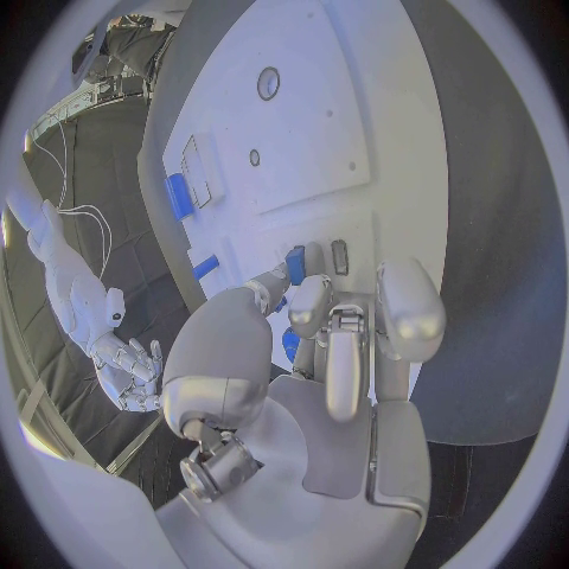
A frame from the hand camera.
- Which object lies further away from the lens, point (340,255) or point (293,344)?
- point (293,344)
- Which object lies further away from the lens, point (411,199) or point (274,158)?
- point (274,158)
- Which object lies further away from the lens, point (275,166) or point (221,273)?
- point (221,273)
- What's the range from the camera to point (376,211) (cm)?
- around 9.5 cm
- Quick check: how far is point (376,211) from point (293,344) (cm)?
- around 15.7 cm
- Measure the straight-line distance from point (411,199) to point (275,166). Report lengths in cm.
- around 9.9 cm
